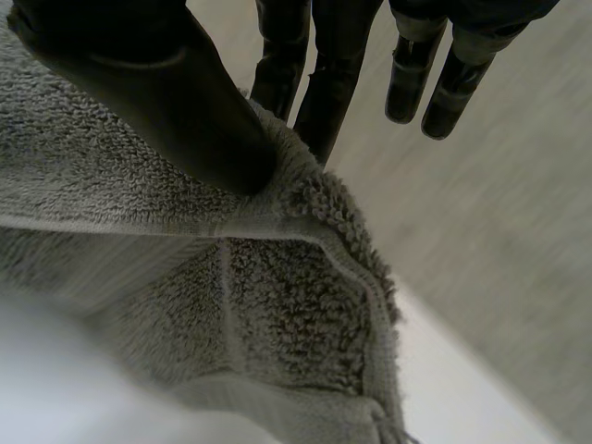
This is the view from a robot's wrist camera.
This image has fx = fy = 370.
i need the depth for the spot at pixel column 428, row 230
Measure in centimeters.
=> 55.5 centimeters
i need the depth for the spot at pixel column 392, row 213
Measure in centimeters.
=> 58.4 centimeters
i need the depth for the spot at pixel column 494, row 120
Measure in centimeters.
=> 48.9 centimeters
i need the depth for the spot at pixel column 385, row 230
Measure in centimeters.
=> 59.5 centimeters
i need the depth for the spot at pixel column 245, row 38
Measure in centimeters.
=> 70.8 centimeters
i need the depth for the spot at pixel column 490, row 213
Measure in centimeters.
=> 50.5 centimeters
